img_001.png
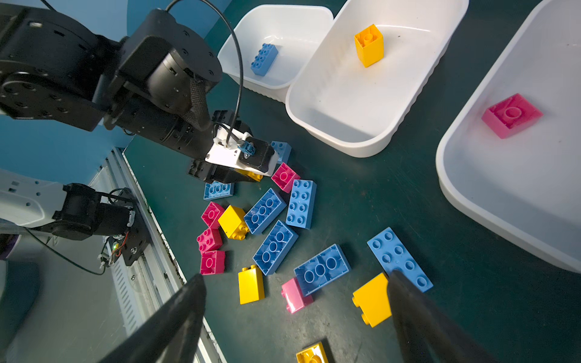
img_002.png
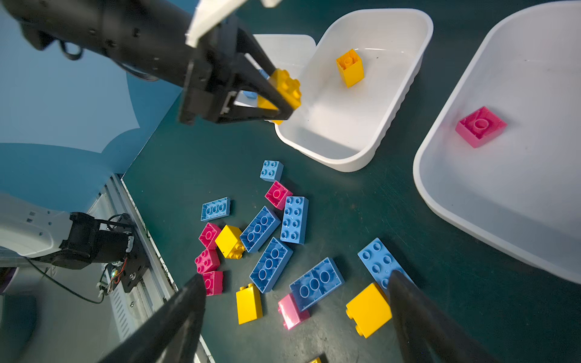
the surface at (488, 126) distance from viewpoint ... 24 centimetres.
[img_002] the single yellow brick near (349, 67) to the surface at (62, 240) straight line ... 58 centimetres.
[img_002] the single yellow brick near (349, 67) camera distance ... 33 centimetres.
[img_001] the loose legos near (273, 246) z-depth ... 29 centimetres.
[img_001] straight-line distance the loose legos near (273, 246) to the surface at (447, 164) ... 23 centimetres.
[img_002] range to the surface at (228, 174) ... 43 centimetres.
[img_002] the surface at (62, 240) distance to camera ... 37 centimetres.
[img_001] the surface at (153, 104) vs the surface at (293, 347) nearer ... The surface at (153, 104).
